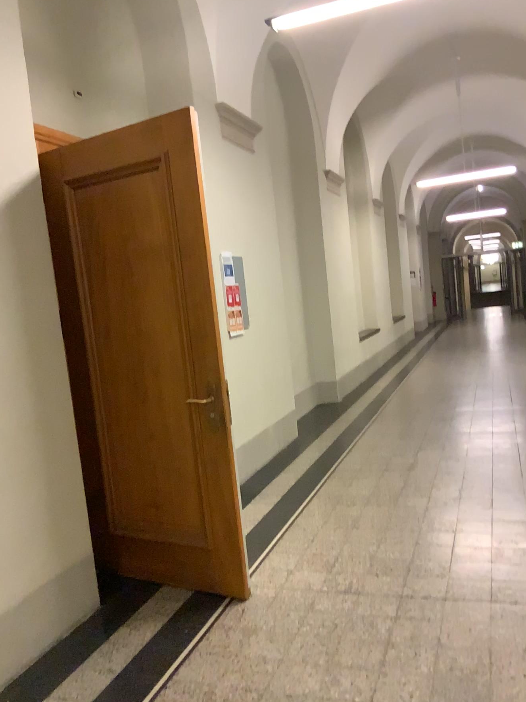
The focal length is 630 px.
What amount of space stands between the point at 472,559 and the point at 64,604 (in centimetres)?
202

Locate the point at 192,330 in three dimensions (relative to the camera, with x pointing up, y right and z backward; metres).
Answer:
(0.10, -0.34, -3.06)

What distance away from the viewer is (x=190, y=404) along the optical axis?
3131 millimetres

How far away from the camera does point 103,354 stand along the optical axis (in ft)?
11.3

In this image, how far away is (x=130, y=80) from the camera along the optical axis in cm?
458

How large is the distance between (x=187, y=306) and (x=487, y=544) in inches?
80.2

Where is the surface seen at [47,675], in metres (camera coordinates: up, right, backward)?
(-1.33, -0.88, -2.59)

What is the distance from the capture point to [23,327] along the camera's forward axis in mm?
2835

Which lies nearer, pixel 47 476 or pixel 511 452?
pixel 47 476

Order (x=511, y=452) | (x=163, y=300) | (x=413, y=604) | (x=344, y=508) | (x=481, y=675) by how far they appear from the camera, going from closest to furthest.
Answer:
(x=481, y=675)
(x=413, y=604)
(x=163, y=300)
(x=344, y=508)
(x=511, y=452)

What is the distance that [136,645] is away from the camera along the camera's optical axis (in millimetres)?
2744

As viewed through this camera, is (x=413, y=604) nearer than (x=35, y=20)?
Yes

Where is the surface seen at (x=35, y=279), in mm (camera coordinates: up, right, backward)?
(330, -1054, -2936)

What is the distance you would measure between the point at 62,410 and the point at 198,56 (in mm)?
3100

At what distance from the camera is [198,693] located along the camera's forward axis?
2372 millimetres

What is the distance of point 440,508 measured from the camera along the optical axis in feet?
13.0

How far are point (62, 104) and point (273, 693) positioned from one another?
3.36 m

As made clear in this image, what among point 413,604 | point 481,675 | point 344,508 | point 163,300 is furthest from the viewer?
point 344,508

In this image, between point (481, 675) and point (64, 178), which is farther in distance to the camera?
point (64, 178)

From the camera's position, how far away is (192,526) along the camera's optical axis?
3.26 meters

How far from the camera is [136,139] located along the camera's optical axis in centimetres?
309

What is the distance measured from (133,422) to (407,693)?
6.11 feet

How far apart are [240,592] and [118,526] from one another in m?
0.86
